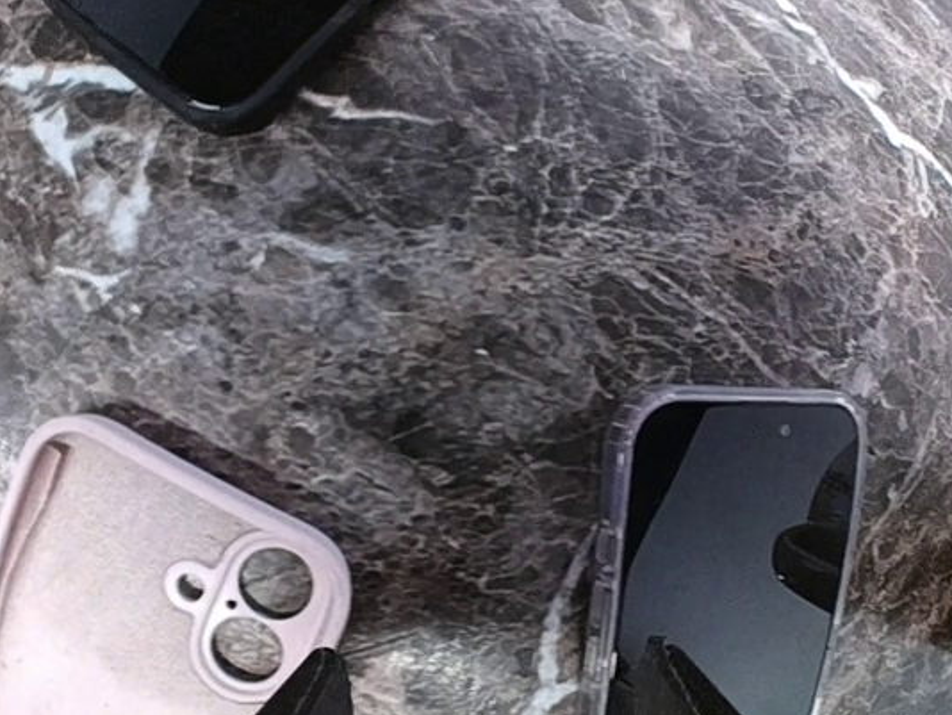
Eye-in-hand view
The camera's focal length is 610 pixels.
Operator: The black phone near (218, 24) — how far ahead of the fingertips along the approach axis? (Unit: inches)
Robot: 2.5 inches
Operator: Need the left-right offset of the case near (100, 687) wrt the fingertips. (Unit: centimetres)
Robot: 9.2 centimetres left
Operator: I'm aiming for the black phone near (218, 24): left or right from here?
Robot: left
